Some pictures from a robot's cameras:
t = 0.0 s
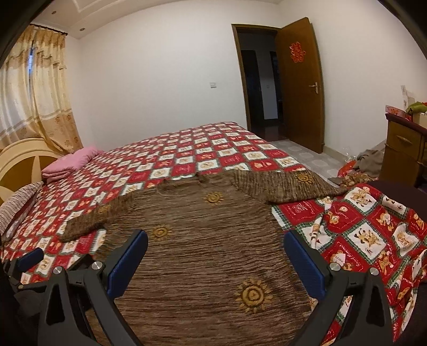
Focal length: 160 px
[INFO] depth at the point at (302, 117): 2.12 metres
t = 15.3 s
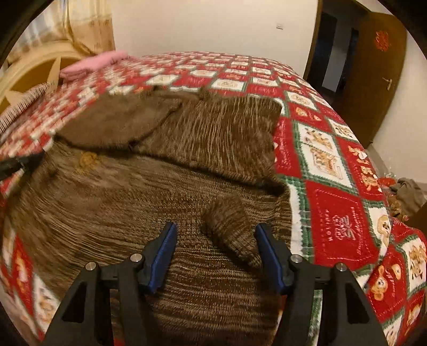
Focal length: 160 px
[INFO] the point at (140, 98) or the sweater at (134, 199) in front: The sweater at (134, 199)
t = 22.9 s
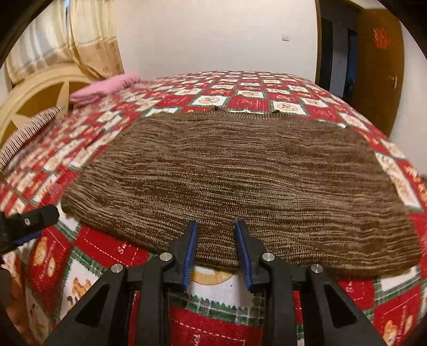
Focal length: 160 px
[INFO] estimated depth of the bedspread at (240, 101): 0.36 metres
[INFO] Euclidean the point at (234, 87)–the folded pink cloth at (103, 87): 1.06 metres
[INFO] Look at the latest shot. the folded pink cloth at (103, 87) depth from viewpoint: 0.87 metres
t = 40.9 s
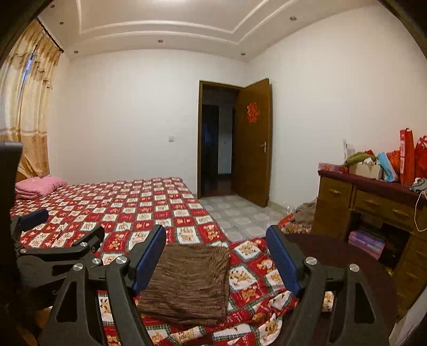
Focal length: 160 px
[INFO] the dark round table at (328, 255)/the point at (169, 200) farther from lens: The point at (169, 200)
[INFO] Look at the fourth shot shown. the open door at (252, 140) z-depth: 2.61 metres
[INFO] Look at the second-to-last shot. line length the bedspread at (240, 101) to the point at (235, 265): 0.37 metres
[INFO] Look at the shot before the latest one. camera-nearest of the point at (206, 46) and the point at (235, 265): The point at (235, 265)
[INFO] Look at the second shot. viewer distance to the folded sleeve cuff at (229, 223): 0.11 metres
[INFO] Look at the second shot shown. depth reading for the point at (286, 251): 0.08 metres
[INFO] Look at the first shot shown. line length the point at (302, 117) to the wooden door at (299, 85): 0.52 metres
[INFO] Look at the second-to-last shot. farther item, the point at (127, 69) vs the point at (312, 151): The point at (127, 69)
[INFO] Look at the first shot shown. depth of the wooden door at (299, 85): 1.91 metres
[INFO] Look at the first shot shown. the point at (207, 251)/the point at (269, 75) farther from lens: The point at (269, 75)
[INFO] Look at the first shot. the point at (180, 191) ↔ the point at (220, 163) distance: 0.21 metres
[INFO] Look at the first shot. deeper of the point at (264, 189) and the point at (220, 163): The point at (220, 163)
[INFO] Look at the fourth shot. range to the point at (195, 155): 2.70 metres
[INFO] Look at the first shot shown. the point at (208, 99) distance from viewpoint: 2.15 metres
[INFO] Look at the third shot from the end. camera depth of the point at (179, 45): 1.49 metres
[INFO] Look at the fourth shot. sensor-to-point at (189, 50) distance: 2.21 metres
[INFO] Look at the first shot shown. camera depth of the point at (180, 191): 0.49 metres
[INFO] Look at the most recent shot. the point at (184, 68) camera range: 2.28 metres
